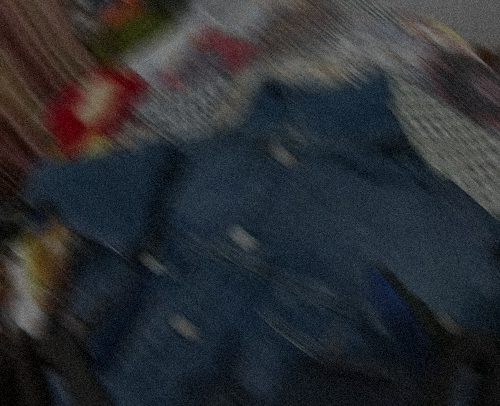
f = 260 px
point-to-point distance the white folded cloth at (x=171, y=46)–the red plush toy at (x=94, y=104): 391 millimetres
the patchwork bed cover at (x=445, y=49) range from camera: 347 millimetres
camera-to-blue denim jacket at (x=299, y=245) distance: 231 millimetres
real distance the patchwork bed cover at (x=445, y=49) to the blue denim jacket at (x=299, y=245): 524 millimetres
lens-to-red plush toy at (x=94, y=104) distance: 523 millimetres
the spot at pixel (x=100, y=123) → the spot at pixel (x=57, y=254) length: 336 millimetres
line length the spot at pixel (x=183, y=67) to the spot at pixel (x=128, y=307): 558 millimetres
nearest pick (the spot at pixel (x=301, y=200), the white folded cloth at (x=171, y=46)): the spot at pixel (x=301, y=200)
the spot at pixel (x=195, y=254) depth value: 258 millimetres
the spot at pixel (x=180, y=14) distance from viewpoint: 1344 millimetres
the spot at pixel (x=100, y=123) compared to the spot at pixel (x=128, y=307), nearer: the spot at pixel (x=128, y=307)
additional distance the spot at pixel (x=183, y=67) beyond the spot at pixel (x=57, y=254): 168 millimetres
